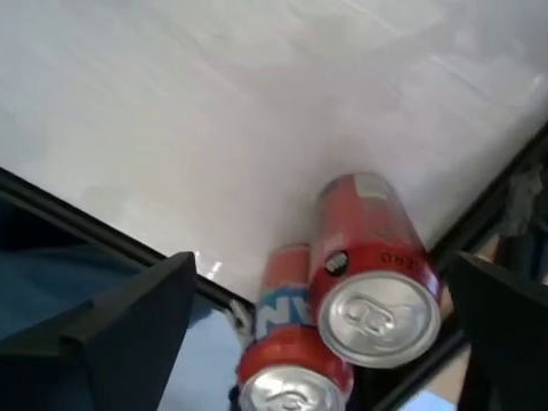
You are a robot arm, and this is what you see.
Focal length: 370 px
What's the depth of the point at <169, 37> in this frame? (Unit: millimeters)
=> The point at <169, 37> sits about 245 mm away.
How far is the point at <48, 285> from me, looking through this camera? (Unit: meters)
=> Maybe 0.402 m.
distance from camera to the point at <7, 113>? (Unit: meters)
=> 0.282 m.
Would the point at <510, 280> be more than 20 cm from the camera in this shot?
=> no
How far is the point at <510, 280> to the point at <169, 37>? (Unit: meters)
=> Around 0.240 m.
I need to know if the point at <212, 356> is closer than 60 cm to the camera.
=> yes
